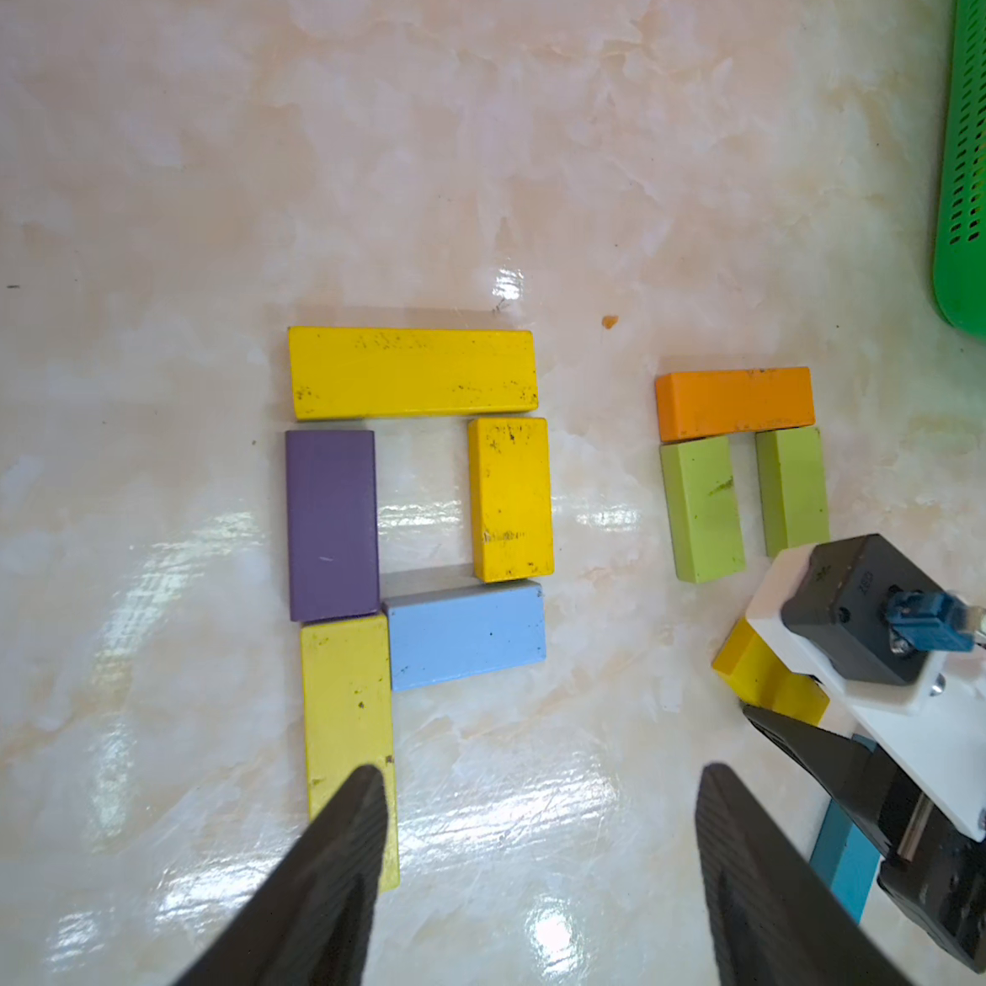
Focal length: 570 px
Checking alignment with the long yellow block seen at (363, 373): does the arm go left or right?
left

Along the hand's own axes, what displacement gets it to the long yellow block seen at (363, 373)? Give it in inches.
left 2.6 / up 1.1 / forward 5.1

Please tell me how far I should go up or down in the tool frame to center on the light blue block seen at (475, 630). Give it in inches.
down 2.2

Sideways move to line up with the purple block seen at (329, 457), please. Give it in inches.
left 3.0

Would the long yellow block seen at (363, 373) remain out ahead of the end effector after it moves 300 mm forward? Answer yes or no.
no

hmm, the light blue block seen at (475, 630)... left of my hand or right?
left

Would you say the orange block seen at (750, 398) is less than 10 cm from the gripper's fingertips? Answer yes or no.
no

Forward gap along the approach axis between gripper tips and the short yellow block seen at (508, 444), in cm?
13.9

